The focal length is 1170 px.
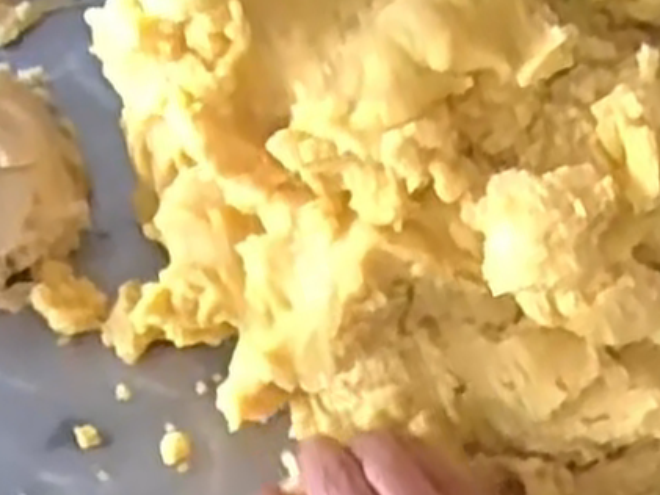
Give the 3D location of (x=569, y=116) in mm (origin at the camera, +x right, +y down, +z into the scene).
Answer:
(82, -44, 394)

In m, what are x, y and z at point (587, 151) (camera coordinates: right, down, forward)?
(0.087, -0.032, 0.390)

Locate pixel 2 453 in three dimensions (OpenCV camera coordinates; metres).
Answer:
(-0.123, 0.077, 0.469)

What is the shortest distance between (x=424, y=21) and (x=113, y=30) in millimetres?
105

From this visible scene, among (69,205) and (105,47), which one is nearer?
(105,47)

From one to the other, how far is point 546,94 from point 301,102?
0.09m

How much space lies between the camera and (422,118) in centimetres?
37.3

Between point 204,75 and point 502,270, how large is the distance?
11.7cm

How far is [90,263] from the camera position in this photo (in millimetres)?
527

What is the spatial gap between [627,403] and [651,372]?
0.54 inches

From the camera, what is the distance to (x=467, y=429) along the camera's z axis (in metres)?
0.44

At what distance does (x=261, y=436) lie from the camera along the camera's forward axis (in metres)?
0.47

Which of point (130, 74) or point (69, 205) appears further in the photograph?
point (69, 205)

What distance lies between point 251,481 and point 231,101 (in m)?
0.15

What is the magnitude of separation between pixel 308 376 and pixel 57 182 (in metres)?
0.17

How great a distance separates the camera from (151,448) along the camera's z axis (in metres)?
0.47

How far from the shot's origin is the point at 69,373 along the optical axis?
0.49m

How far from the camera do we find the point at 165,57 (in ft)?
1.28

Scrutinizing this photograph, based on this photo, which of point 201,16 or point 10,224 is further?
point 10,224

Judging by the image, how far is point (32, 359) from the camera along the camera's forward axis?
49.3 centimetres

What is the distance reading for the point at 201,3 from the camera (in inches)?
14.83

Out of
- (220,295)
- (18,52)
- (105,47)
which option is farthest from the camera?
(18,52)

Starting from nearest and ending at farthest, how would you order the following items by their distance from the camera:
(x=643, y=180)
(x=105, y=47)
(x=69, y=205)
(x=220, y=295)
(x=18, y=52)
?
(x=643, y=180) → (x=105, y=47) → (x=220, y=295) → (x=69, y=205) → (x=18, y=52)
